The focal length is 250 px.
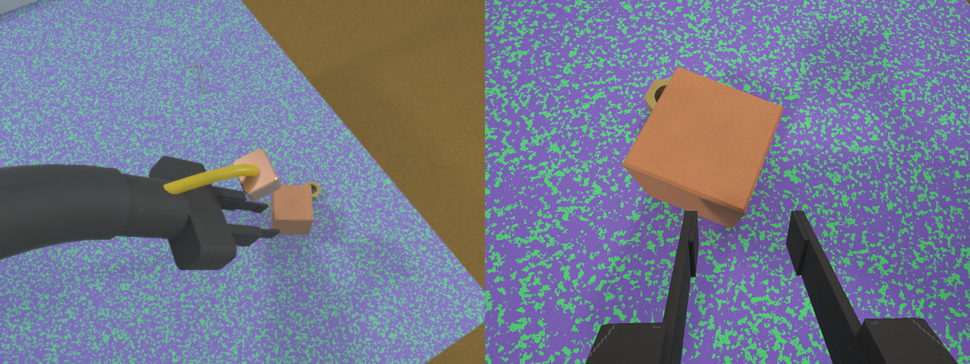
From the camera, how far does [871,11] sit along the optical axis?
21.5 centimetres

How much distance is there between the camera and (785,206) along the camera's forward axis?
159 millimetres

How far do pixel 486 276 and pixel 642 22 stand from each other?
7.53 inches

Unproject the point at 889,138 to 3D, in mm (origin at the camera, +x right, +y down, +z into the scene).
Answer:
(115, -31, 180)

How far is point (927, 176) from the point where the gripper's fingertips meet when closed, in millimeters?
151

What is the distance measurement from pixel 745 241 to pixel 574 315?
9.8cm

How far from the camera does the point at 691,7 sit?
0.657 ft

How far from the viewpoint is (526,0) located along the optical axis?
0.620 feet

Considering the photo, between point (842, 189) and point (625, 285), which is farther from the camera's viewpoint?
point (842, 189)

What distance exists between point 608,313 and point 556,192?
0.08m

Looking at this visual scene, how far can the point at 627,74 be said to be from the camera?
6.98 inches

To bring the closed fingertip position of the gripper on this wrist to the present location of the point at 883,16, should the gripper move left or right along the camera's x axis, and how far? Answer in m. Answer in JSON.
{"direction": "right", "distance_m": 0.127}

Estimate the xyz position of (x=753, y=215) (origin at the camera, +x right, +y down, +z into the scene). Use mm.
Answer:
(16, 20, 155)

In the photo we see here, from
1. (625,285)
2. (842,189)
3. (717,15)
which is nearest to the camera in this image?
(625,285)

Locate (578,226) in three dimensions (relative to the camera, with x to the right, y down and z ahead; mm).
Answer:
(-85, 25, 145)

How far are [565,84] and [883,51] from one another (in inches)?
9.47

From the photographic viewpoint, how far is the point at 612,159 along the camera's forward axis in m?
0.16

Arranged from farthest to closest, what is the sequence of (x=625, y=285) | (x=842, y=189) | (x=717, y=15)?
1. (x=717, y=15)
2. (x=842, y=189)
3. (x=625, y=285)

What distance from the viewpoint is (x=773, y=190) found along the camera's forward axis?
16.1 centimetres

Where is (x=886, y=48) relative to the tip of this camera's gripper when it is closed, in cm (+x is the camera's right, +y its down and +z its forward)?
(12.2, -12.6, 10.4)

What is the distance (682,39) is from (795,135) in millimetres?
112

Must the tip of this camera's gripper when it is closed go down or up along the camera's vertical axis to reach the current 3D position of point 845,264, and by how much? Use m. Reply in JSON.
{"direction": "down", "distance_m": 0.031}

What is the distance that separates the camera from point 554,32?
0.599ft

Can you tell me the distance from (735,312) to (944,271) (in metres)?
0.13

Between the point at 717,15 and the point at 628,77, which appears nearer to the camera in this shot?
the point at 628,77

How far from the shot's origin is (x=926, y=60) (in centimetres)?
20.4
